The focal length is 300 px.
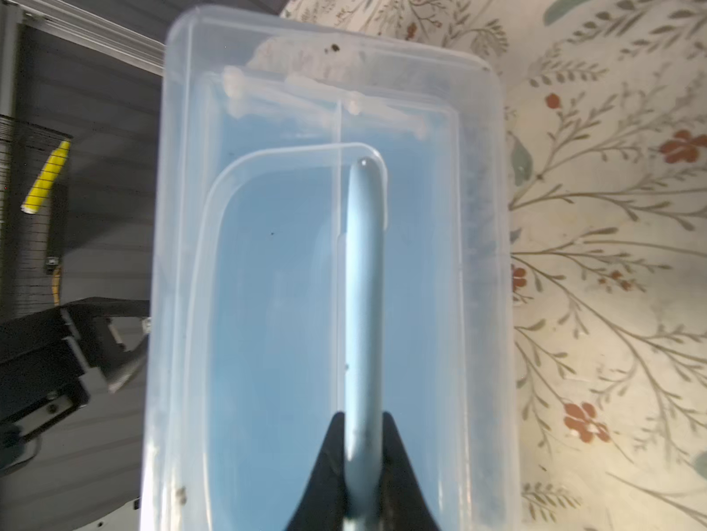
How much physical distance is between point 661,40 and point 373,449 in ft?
0.66

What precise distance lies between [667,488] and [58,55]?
965 mm

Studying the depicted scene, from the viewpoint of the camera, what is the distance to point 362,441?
0.07 metres

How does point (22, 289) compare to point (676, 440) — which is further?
point (22, 289)

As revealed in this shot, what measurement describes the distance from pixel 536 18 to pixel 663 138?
0.10 meters

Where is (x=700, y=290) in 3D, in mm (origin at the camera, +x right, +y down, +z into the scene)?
(143, 10, 117)

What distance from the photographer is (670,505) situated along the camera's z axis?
0.401 feet

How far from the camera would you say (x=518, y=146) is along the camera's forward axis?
0.18m

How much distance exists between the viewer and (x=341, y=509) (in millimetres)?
62

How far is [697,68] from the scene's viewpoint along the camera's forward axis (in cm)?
11.9

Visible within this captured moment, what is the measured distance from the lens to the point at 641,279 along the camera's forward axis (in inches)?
5.15

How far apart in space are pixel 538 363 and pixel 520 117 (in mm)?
136

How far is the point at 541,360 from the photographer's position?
0.534 ft

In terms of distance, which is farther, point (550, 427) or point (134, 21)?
point (134, 21)

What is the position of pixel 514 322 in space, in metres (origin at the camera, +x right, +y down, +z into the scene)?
(0.097, 0.032, 0.175)

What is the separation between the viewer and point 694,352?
0.12 m

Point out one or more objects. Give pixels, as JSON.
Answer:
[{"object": "blue handle", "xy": [364, 299]}]

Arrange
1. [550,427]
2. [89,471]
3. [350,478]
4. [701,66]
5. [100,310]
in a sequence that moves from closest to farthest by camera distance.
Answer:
[350,478] < [701,66] < [550,427] < [100,310] < [89,471]
